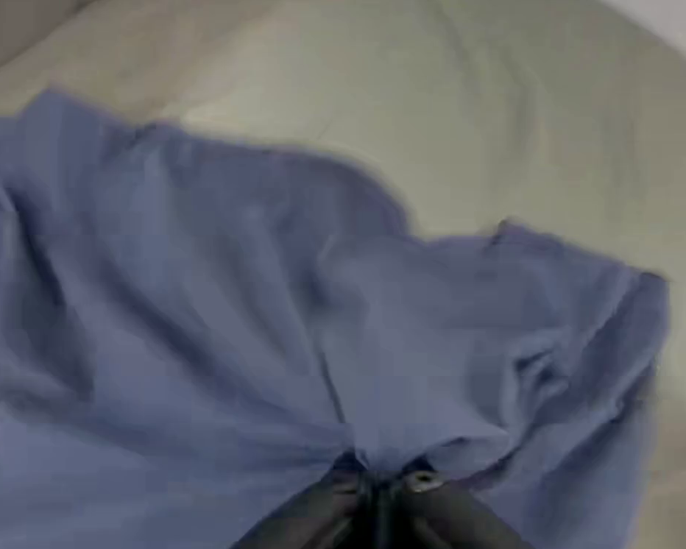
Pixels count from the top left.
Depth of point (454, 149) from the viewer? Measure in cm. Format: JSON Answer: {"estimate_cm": 27.9}
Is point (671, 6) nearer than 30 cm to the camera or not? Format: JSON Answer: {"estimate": false}
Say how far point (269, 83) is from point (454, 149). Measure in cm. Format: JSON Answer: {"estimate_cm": 14.4}
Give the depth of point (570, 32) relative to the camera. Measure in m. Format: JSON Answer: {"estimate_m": 0.471}
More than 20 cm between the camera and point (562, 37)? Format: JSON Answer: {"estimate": true}
